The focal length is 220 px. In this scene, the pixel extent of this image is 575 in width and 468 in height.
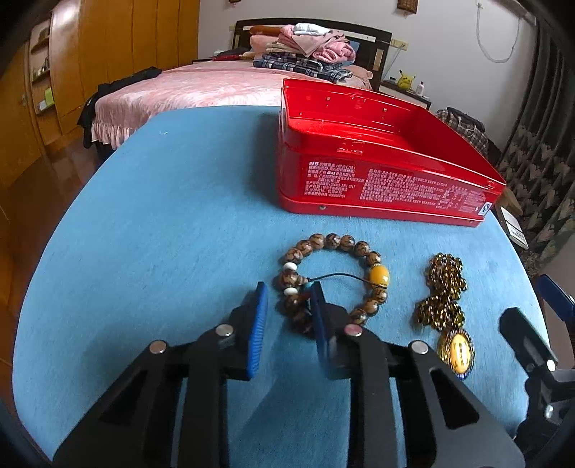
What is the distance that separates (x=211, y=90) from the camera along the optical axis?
1.889ft

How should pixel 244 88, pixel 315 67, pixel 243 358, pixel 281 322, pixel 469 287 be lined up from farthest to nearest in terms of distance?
pixel 315 67 > pixel 244 88 > pixel 469 287 > pixel 281 322 > pixel 243 358

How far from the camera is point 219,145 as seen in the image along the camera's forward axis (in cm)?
23.9

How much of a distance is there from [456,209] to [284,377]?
206 mm

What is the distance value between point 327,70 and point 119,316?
1394mm

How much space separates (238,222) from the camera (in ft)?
0.527

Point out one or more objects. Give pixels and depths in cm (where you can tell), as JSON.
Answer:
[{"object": "red tin", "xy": [377, 172], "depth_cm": 14.2}, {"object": "blue desk", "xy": [161, 215], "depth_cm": 15.8}, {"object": "bead bracelet", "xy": [332, 273]}]

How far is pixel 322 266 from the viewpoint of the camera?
0.142 metres

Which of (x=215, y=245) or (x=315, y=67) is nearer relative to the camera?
(x=215, y=245)

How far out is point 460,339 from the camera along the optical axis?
0.334 ft

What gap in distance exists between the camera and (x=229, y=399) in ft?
0.277

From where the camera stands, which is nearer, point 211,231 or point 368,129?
point 211,231

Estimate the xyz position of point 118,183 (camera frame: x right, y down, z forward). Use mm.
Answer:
(-185, -57, 182)

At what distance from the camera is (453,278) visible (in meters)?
0.129

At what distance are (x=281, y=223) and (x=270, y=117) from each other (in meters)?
0.240

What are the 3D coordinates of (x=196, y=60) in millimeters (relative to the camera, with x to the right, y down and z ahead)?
(-1247, -2368, 2080)

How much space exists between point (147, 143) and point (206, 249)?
0.736ft

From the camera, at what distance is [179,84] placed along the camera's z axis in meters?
0.709
